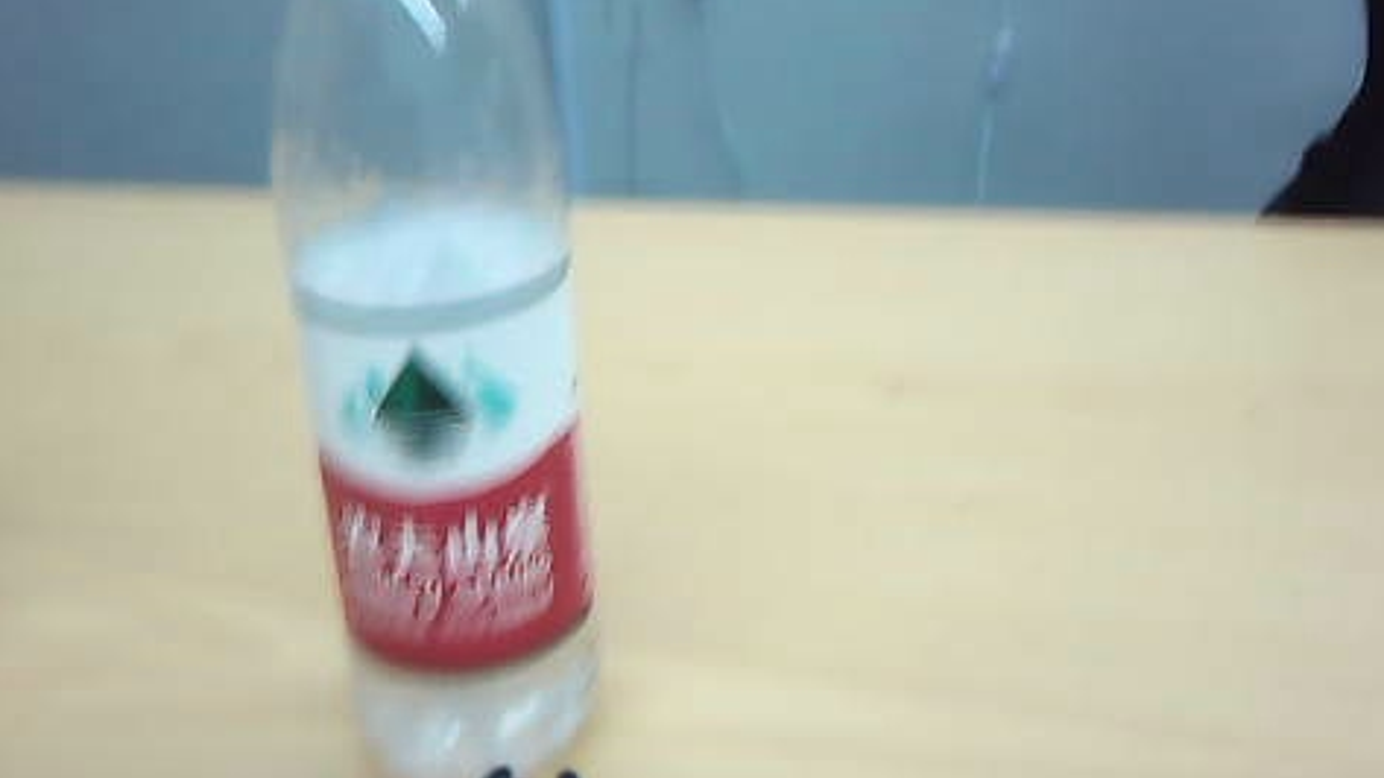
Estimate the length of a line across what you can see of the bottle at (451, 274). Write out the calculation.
True size: about 5.8 cm
Edges: (296, 299), (565, 257)
Size in pixels = sqrt((565 - 296)^2 + (299 - 257)^2) = 272 px
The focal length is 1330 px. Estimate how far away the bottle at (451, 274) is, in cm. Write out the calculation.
Distance from the camera = focal length * true size / size in pixels = 1330 * 5.8 / 272 = 28.4 cm
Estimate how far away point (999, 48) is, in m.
1.771
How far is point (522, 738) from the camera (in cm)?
32.3
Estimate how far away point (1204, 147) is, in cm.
175.7
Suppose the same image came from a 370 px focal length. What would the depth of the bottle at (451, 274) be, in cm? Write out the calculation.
Distance from the camera = focal length * true size / size in pixels = 370 * 5.8 / 272 = 7.9 cm
